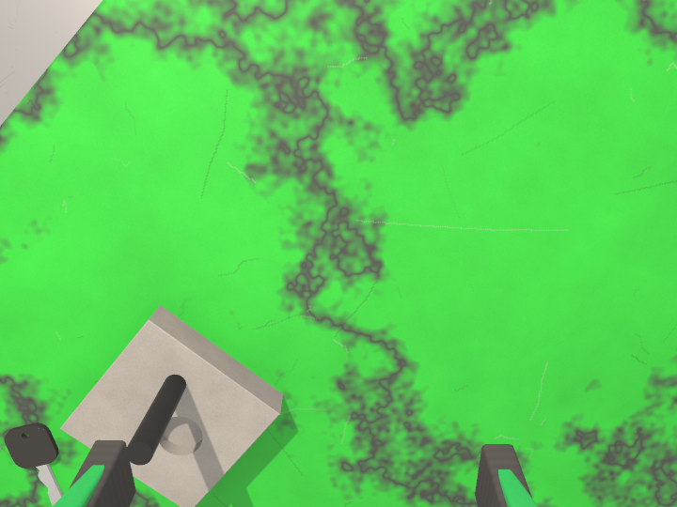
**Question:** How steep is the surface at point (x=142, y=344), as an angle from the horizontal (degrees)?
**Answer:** 0

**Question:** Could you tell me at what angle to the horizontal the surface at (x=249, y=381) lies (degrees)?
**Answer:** 90

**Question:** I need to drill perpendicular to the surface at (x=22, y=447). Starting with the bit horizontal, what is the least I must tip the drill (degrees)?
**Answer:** 90

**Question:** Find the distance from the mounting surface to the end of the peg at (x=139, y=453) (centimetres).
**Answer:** 5.7

